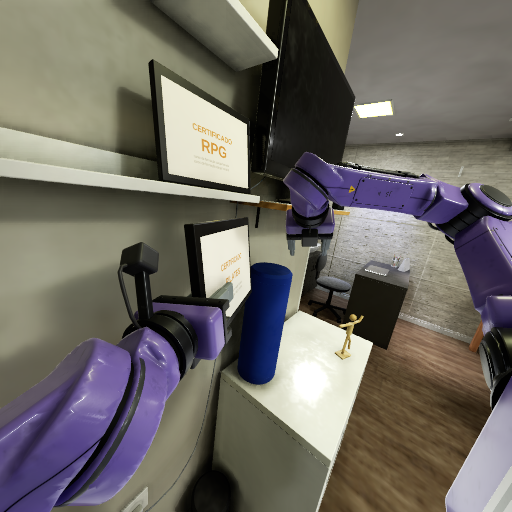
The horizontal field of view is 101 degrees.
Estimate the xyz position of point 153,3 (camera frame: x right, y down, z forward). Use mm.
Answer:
(-179, -441, 365)

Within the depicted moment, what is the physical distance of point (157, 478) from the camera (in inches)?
27.40

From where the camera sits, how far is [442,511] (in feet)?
3.501

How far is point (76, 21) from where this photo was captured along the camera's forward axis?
0.991 ft

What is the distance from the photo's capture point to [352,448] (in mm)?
1299

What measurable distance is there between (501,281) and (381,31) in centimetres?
155.3

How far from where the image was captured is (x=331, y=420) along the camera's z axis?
671 millimetres

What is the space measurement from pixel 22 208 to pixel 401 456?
2.054m

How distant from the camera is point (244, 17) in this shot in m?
0.375

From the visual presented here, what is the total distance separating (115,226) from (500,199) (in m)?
0.702

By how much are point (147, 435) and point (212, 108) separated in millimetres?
502

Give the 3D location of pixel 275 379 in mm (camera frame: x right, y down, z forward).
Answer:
(75, 473, 799)

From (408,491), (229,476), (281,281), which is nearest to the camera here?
(281,281)

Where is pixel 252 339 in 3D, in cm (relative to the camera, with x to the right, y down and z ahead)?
(-1.2, 28.6, 71.6)

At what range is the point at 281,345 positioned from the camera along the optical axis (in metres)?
0.993

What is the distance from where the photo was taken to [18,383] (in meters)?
0.354

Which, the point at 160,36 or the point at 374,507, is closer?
the point at 160,36

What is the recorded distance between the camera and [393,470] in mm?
1213

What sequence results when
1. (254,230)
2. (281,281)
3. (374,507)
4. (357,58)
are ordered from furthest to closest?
(357,58), (374,507), (254,230), (281,281)

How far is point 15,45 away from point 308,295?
137.68 inches

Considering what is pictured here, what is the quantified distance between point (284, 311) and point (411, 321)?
10.410ft

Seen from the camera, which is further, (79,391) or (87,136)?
(87,136)
